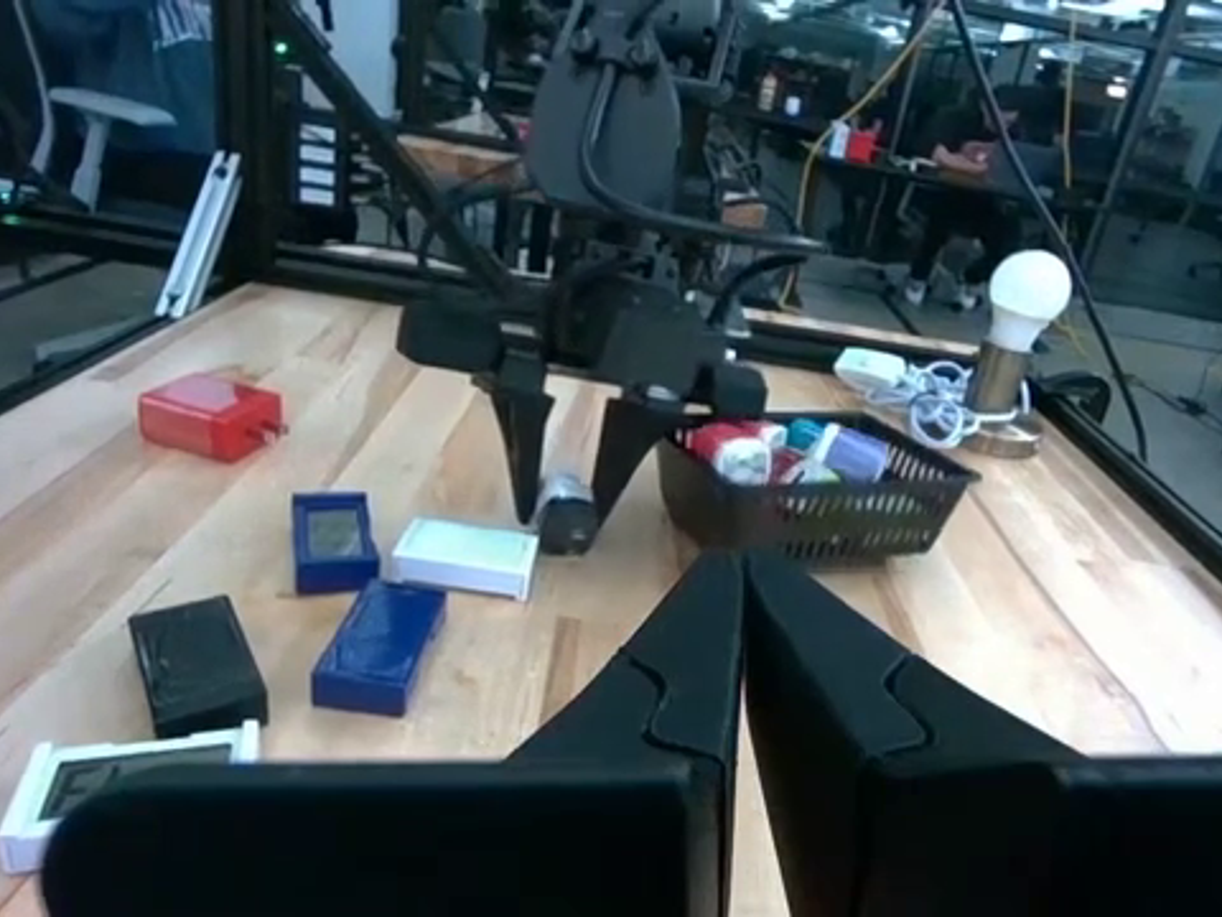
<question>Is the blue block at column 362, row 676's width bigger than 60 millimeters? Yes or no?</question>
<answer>No</answer>
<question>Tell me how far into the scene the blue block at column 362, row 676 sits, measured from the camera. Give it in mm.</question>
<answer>299 millimeters</answer>
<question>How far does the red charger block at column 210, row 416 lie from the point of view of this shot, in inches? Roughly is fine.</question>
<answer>17 inches</answer>
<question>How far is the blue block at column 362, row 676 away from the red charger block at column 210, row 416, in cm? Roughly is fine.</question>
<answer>22 centimeters</answer>
